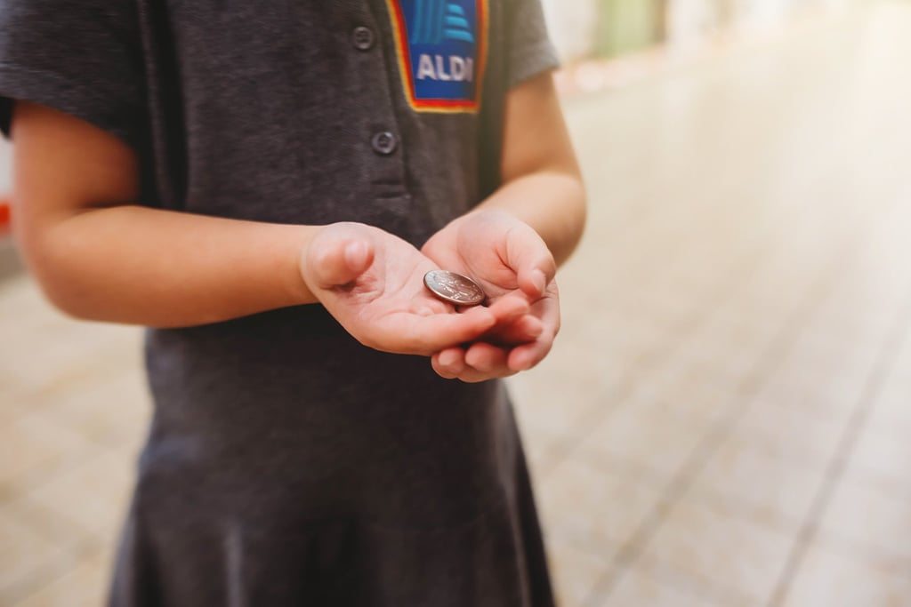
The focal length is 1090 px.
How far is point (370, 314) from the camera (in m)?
0.395
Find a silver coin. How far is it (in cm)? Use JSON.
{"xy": [454, 288], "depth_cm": 40.7}
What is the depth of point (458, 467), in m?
0.512
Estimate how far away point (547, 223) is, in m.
0.488
